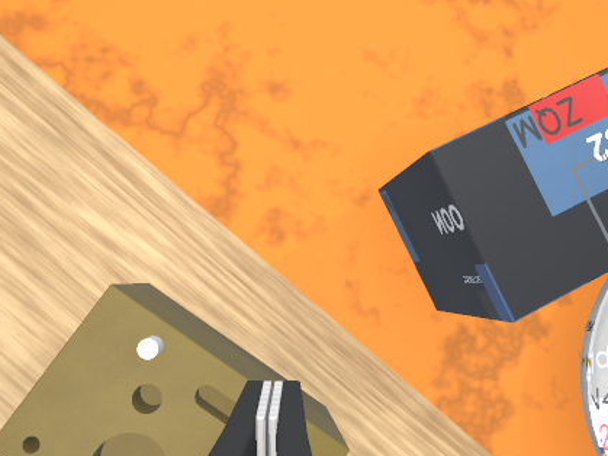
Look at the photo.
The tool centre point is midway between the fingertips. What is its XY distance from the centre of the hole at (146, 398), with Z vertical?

0.055 metres

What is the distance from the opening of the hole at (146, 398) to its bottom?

0.016 metres

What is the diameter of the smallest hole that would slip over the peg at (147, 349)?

0.009 metres

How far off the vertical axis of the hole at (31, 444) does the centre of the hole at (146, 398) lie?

0.050 metres

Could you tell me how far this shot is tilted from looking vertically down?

8°

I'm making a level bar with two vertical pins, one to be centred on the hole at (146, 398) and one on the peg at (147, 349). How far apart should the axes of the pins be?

0.023 metres

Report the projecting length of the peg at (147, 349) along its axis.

0.011 metres

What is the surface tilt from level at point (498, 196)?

0°

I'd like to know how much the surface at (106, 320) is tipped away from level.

0°

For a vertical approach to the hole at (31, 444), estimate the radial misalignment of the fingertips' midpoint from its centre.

0.105 metres

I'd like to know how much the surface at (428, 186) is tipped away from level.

90°

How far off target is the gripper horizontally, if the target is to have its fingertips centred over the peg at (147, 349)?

0.049 metres

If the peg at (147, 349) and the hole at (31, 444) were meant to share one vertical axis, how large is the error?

0.064 metres

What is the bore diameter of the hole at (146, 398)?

0.013 metres

